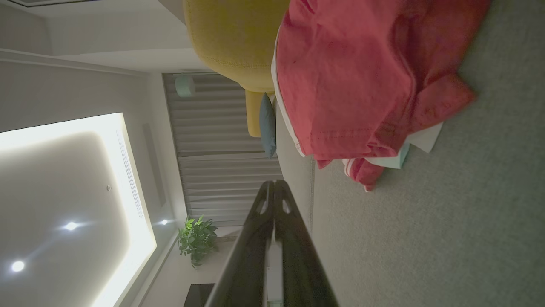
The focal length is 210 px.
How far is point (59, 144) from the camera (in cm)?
192.3
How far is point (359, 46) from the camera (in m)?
0.15
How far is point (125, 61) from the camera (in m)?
2.23
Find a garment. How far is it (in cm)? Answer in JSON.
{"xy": [358, 81], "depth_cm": 14.8}
